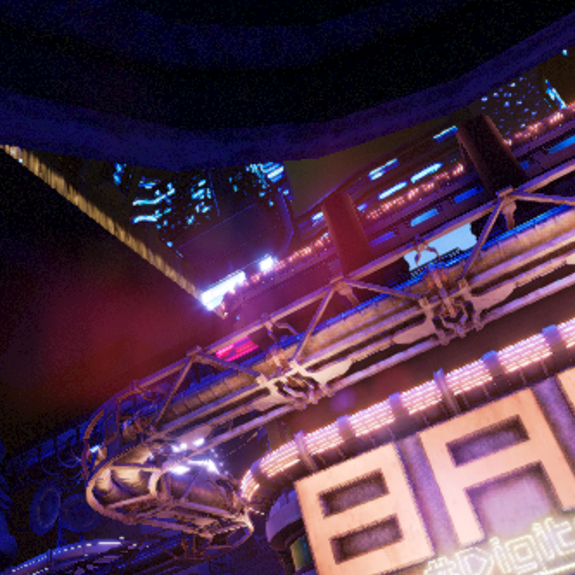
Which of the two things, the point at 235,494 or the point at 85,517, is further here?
the point at 85,517

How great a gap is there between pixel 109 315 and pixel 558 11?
276ft

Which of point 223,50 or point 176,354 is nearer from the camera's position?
point 223,50

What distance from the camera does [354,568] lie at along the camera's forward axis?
14.1 metres

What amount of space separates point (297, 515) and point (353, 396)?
6174 mm

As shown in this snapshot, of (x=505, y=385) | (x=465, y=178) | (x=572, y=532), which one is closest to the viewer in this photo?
(x=572, y=532)

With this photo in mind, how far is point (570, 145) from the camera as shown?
182 ft

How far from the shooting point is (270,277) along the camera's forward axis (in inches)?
2572

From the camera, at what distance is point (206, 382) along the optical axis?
1665 cm

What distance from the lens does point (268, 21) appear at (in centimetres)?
130

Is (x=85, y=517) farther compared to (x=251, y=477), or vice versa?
(x=85, y=517)

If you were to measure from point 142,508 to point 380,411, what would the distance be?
36.7ft

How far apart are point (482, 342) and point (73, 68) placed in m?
21.4

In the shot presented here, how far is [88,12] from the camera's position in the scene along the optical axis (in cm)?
113

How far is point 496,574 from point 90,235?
75.2m

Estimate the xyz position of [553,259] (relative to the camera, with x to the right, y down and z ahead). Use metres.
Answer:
(7.07, -0.62, 14.59)

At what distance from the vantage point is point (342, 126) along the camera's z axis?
1.41m

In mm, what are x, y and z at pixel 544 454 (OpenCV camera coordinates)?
(6658, 4370, 13412)

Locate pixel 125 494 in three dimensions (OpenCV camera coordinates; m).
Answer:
(-6.58, 8.55, 21.76)

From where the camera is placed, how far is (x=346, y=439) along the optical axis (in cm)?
1716

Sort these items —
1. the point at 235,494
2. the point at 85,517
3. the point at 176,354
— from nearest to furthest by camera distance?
the point at 235,494, the point at 85,517, the point at 176,354

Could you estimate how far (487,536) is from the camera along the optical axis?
13613 millimetres

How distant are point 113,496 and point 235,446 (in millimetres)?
42107
